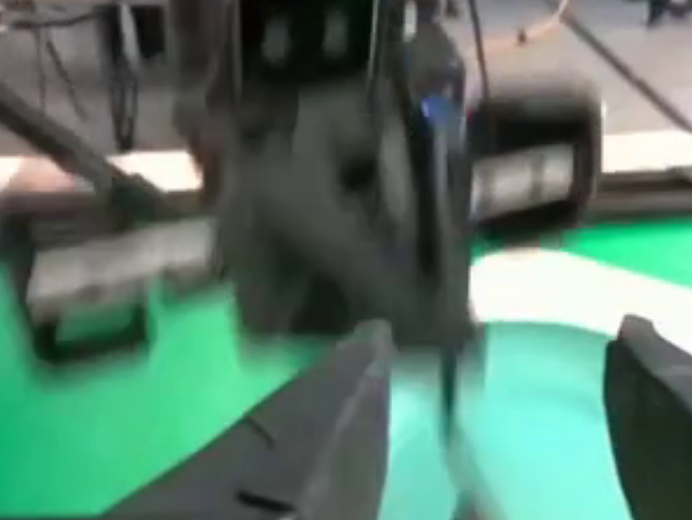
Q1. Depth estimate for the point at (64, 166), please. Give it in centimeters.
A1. 58.2

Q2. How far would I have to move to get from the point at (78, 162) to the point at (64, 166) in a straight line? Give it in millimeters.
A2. 11

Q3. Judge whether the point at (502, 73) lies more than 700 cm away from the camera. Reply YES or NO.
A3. NO.

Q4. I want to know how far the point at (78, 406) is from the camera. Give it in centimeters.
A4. 47.9

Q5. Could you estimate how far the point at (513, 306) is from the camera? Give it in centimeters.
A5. 52.2

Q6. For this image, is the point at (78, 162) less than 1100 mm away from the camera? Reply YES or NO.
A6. YES.

